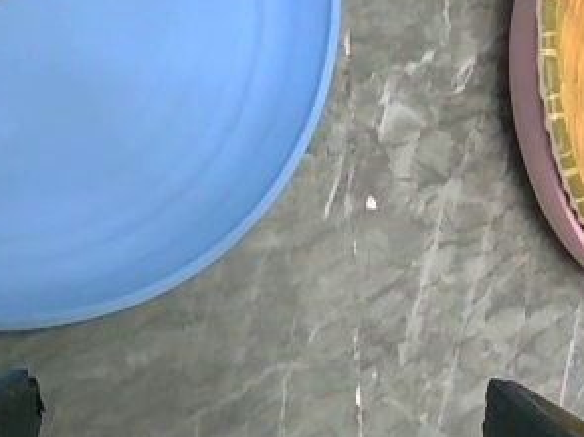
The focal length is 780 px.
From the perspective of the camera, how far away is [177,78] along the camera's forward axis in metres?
0.228

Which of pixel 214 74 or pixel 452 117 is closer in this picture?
pixel 214 74

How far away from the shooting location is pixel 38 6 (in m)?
0.205

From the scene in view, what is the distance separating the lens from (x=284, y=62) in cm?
23.9

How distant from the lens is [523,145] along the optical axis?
317 millimetres

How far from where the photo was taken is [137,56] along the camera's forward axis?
0.222 meters

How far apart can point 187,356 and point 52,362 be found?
1.63 inches

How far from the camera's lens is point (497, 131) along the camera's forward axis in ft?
1.079

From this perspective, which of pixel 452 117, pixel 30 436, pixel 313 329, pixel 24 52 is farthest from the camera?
pixel 452 117

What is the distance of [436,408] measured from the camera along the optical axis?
294 millimetres

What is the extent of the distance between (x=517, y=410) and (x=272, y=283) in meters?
0.135

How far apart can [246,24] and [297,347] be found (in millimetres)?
103

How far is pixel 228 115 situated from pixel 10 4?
66mm

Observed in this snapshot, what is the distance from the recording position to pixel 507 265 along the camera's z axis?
0.327 m

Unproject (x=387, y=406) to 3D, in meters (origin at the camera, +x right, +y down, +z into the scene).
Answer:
(0.035, 0.069, 0.278)

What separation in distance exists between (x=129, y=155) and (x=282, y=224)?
60 millimetres

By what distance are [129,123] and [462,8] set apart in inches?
6.42

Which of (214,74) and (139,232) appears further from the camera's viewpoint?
(214,74)

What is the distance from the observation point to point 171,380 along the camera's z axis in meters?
0.225

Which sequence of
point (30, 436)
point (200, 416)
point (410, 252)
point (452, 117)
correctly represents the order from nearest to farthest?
1. point (30, 436)
2. point (200, 416)
3. point (410, 252)
4. point (452, 117)

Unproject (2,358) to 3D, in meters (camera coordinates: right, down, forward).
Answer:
(-0.074, 0.036, 0.196)

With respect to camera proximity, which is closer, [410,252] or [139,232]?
[139,232]

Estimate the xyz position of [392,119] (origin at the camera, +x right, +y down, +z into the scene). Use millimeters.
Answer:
(37, -36, 290)
